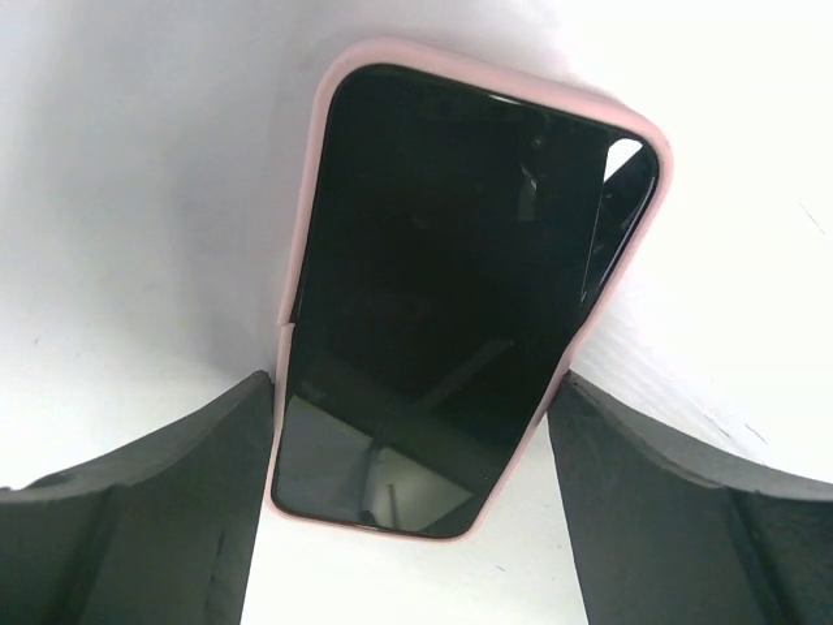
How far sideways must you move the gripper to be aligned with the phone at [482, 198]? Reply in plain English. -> 1.5 centimetres to the right.
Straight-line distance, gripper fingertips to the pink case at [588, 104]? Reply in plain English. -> I'd put it at 8.6 centimetres.
